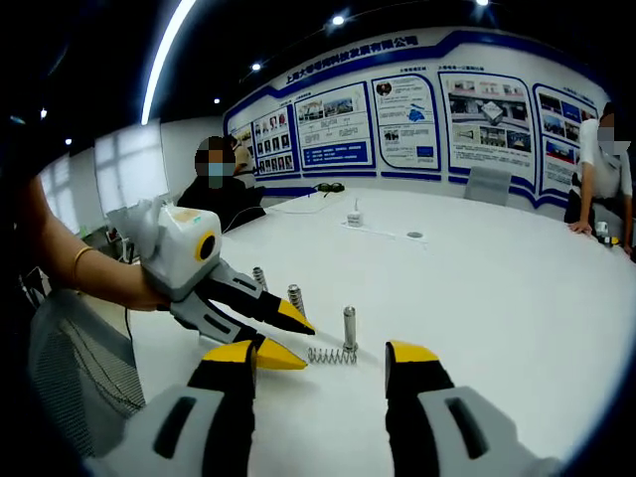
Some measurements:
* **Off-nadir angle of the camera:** 69°
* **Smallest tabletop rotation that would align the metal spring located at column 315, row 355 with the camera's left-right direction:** 8°
